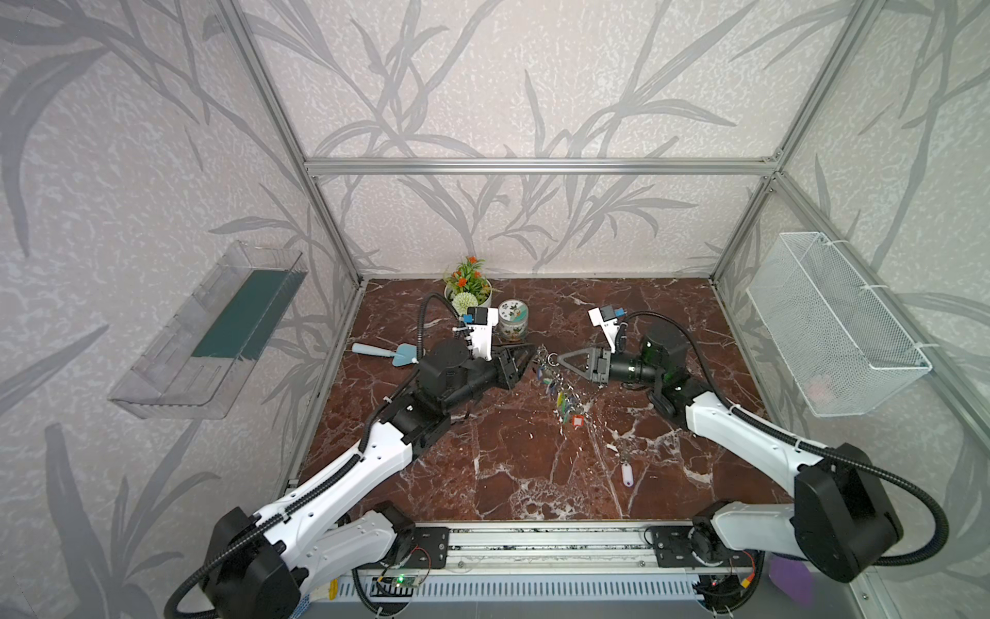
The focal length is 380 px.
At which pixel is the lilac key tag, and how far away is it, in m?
(627, 473), 0.849 m
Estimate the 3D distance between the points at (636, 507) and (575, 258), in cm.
73.6
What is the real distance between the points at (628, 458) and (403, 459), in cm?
54.7
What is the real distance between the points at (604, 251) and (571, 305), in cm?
21.4
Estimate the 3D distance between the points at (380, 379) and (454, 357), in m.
0.538
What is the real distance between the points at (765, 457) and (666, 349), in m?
0.193
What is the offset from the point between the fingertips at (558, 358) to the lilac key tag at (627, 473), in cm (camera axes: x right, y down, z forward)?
16.6, 27.0, 10.6
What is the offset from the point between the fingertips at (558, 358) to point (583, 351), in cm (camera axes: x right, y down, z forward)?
4.6, -1.7, -2.5
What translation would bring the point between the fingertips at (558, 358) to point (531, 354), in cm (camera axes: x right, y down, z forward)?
-5.4, -1.4, -4.4
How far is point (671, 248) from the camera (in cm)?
121.8
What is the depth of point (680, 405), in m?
0.609
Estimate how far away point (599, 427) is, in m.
0.917
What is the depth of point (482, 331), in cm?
65.3
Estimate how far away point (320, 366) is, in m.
1.076
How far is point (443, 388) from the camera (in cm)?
56.0
